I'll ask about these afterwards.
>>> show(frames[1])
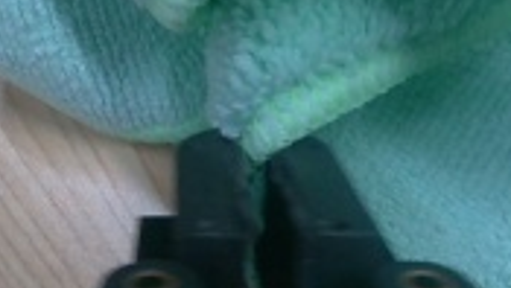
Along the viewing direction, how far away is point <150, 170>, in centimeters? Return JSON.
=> {"result_cm": 12.2}
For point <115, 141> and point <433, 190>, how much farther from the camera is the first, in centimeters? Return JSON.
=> {"result_cm": 2.4}
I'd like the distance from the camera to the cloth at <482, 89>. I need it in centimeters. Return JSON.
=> {"result_cm": 10.6}
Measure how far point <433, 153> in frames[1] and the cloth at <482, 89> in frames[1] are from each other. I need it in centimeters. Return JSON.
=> {"result_cm": 1.4}
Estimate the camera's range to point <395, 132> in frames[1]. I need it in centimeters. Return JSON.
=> {"result_cm": 10.4}
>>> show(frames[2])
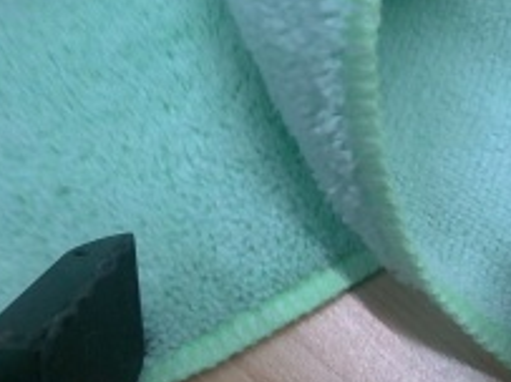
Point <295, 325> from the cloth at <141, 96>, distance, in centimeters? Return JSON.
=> {"result_cm": 5.8}
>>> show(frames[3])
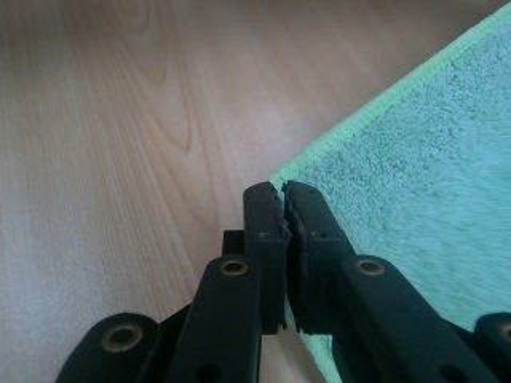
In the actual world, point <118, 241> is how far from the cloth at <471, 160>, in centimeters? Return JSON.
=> {"result_cm": 15.1}
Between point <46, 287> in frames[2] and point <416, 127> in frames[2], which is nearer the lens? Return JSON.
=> {"result": "point <46, 287> in frames[2]"}
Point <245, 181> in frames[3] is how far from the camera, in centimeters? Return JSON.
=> {"result_cm": 15.2}
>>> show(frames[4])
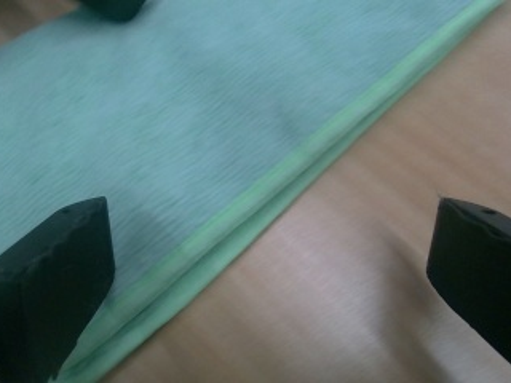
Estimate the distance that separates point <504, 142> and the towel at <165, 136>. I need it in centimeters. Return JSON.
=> {"result_cm": 12.3}
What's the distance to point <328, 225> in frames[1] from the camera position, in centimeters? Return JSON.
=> {"result_cm": 7.6}
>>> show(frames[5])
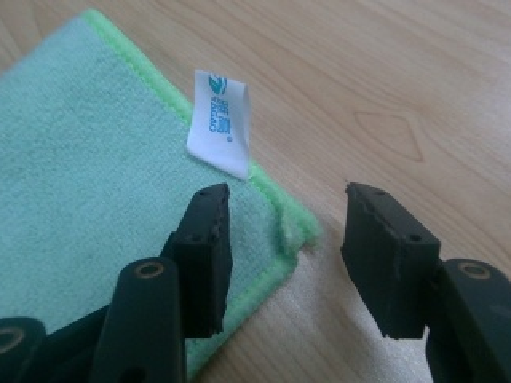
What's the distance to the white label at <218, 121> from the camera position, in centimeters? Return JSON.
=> {"result_cm": 11.8}
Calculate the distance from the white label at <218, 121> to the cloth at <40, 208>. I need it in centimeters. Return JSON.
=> {"result_cm": 6.2}
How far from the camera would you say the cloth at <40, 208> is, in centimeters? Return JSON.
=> {"result_cm": 10.6}
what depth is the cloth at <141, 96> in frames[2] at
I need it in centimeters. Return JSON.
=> {"result_cm": 12.0}
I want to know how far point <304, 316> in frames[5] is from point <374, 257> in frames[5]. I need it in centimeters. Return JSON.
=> {"result_cm": 4.0}
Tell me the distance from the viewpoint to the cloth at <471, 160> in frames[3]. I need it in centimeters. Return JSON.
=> {"result_cm": 14.8}
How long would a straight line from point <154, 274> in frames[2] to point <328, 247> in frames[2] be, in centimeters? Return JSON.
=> {"result_cm": 3.5}
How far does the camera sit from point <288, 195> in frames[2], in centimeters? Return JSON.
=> {"result_cm": 11.1}
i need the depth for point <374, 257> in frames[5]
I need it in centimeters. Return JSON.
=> {"result_cm": 8.1}
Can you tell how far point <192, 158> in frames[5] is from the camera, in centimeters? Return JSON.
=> {"result_cm": 11.5}
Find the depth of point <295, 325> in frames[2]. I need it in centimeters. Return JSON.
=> {"result_cm": 10.5}
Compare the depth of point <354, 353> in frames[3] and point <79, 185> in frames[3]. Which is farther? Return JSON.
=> {"result": "point <79, 185> in frames[3]"}
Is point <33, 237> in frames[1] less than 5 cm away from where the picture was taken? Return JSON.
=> {"result": false}
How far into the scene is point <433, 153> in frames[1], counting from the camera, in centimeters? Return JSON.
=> {"result_cm": 10.3}
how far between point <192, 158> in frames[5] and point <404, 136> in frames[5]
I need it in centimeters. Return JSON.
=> {"result_cm": 8.2}
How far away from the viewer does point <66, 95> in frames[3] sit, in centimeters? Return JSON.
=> {"result_cm": 16.7}
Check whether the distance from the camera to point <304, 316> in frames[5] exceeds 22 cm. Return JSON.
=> {"result": false}
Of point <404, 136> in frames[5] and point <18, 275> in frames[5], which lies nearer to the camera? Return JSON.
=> {"result": "point <18, 275> in frames[5]"}
